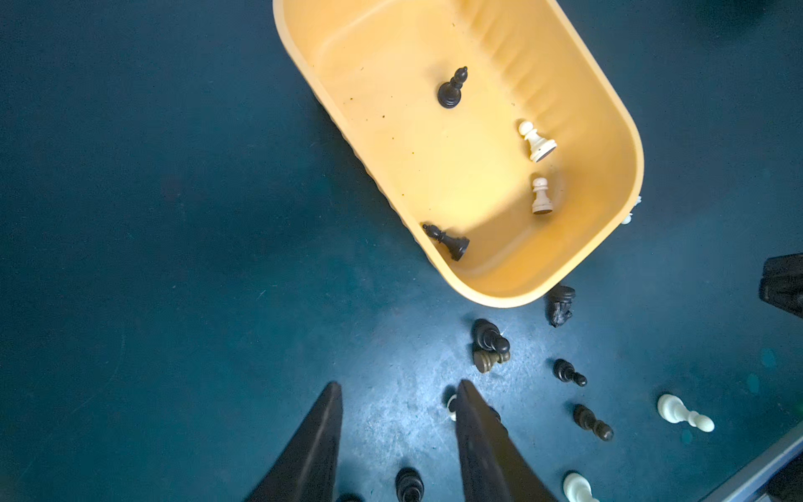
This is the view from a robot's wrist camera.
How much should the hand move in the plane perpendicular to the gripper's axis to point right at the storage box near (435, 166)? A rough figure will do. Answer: right by 3 centimetres, up by 4 centimetres
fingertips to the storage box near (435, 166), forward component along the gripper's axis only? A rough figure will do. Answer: 17 centimetres
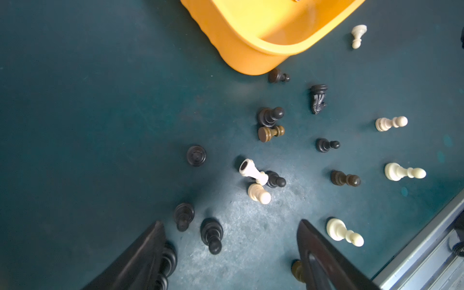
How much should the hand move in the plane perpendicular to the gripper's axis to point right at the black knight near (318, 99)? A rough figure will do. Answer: right by 10 centimetres, up by 4 centimetres
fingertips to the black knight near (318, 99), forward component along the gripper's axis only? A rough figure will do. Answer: 12 centimetres
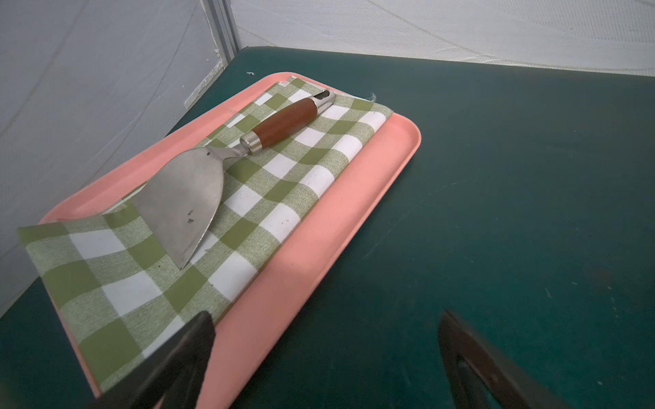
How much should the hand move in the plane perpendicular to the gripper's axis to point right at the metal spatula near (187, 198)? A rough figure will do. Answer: left by 11 centimetres, up by 1 centimetre
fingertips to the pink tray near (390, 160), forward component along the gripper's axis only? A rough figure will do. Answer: 15 centimetres
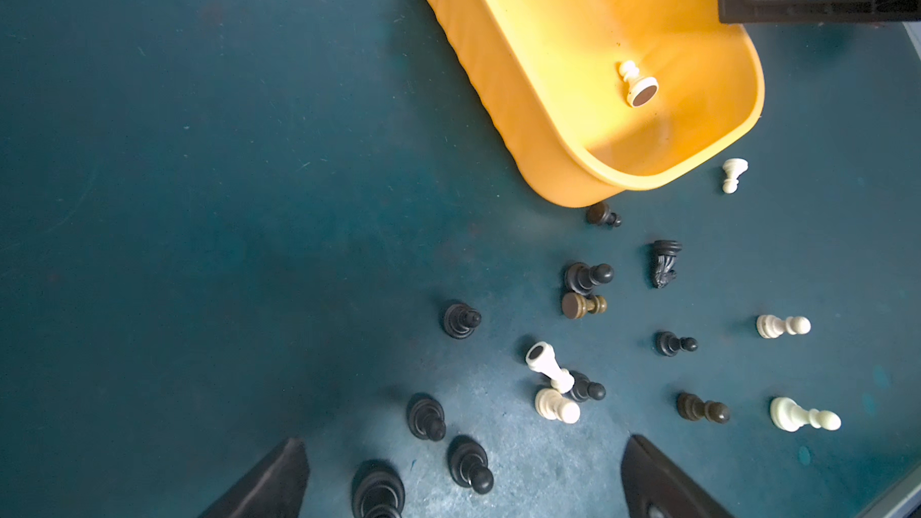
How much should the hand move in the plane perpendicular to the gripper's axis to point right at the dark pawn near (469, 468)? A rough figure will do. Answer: right by 0 centimetres, down by 6 centimetres
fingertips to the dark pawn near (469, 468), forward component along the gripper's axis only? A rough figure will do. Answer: 4 centimetres
